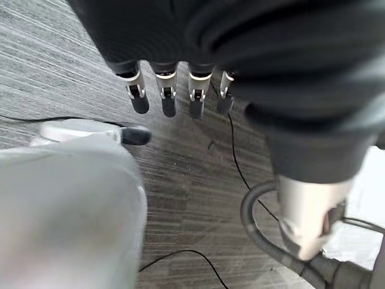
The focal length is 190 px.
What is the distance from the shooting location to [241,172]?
0.891 metres

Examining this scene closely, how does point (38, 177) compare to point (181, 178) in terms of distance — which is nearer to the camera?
point (38, 177)

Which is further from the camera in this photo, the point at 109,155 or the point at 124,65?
the point at 109,155

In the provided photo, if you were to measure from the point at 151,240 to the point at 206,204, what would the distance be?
10.34 inches

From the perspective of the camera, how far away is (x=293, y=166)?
0.211ft

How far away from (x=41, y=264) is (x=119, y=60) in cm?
12.2

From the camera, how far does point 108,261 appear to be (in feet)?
0.467

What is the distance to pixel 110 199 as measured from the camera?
17.4 centimetres

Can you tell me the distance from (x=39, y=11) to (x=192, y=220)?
2.706 ft

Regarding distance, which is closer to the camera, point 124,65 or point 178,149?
point 124,65

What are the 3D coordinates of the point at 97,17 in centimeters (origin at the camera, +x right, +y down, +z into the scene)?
(-3.4, -4.8, 6.5)

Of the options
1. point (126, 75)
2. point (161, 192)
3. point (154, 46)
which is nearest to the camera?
point (154, 46)

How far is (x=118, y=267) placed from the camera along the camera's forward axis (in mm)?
146

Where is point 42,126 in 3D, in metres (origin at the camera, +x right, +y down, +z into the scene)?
(-0.425, -0.081, 0.516)

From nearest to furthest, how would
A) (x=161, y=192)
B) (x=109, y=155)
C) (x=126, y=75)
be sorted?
(x=126, y=75)
(x=109, y=155)
(x=161, y=192)

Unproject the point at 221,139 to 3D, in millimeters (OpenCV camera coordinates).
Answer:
(110, -68, 811)

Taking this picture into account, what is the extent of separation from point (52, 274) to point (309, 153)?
14.9 cm

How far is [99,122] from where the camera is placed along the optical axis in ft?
1.904

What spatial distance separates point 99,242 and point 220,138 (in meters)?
0.703

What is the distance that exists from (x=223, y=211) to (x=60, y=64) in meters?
0.796

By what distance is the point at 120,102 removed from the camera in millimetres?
603

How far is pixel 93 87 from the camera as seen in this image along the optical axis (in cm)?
56.5

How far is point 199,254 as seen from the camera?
83.3 centimetres
